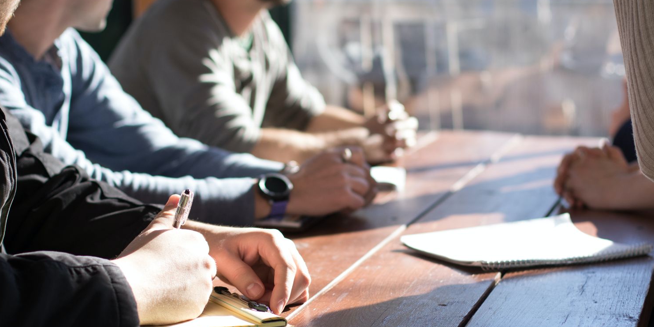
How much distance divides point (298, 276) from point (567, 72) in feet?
11.9

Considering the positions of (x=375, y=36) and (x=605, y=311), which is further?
(x=375, y=36)

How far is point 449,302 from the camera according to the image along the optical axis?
2.76ft

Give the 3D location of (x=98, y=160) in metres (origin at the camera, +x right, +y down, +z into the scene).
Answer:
(-0.50, -0.01, 1.55)

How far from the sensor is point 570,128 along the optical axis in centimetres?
419

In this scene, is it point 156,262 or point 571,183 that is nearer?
point 156,262

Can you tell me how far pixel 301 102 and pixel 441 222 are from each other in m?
1.26

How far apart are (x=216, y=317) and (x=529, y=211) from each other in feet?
2.45

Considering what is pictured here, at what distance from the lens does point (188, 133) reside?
1.89 meters

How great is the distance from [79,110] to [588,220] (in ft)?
3.46

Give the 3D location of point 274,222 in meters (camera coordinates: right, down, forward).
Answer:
(-0.09, 0.10, 1.24)

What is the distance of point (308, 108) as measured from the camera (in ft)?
8.02

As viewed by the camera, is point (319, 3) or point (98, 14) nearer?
point (98, 14)

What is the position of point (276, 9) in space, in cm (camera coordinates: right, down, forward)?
(-34, -104, 469)

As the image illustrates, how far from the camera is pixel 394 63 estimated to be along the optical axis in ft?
14.8

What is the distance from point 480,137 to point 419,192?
761mm

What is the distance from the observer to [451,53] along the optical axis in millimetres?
4363

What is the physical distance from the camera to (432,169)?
175 cm

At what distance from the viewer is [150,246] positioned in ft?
2.52

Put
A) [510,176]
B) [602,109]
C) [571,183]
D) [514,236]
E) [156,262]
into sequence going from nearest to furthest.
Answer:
1. [156,262]
2. [514,236]
3. [571,183]
4. [510,176]
5. [602,109]

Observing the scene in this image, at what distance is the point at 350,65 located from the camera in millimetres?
4592

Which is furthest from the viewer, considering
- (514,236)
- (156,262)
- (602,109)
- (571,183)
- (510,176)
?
(602,109)

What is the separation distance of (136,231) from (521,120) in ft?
11.9
